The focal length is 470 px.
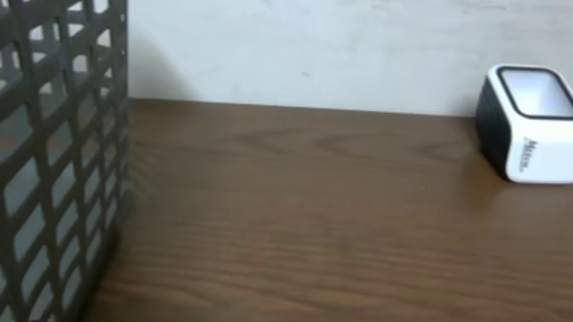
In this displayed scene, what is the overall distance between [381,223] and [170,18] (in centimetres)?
36.4

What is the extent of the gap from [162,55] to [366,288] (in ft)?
1.344

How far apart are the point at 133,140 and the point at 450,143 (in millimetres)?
368

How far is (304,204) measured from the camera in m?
0.435

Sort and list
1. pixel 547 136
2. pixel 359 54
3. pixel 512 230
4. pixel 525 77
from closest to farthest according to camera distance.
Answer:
1. pixel 512 230
2. pixel 547 136
3. pixel 525 77
4. pixel 359 54

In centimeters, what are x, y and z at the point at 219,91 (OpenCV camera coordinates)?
(-9.0, -9.1, 62.7)

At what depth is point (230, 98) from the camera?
0.631 meters

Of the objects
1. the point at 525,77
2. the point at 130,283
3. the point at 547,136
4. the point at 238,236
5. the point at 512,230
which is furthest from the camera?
the point at 525,77

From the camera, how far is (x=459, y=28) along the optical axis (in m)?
0.581

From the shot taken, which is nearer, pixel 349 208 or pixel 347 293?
pixel 347 293

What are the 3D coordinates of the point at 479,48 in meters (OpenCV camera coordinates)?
(0.239, -0.140, 0.592)

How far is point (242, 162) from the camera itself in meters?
0.497

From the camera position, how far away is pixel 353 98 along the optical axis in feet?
2.061

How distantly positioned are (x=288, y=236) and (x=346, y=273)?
0.061m

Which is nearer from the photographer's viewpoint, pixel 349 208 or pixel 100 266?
pixel 100 266

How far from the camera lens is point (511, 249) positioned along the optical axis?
392mm

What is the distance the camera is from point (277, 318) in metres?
0.314

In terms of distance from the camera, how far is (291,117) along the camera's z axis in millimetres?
605

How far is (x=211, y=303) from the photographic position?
32.3 cm

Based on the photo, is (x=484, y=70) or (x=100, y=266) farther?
(x=484, y=70)

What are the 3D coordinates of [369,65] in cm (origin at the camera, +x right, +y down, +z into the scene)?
(10.5, -12.1, 60.6)

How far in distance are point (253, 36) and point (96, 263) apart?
369 millimetres

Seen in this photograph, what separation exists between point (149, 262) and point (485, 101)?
398mm
